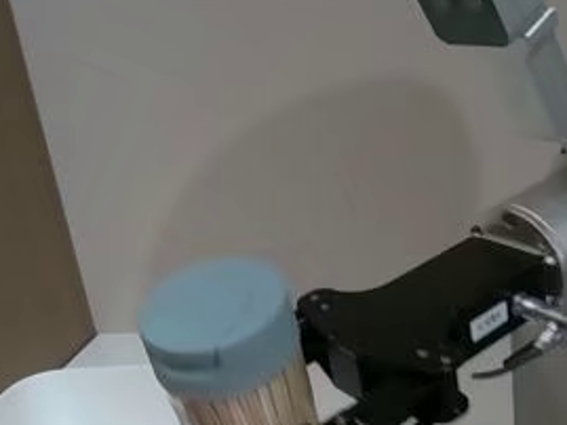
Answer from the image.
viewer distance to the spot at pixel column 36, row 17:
91 centimetres
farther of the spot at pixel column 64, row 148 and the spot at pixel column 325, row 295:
the spot at pixel column 64, row 148
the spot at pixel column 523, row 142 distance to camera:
83 centimetres
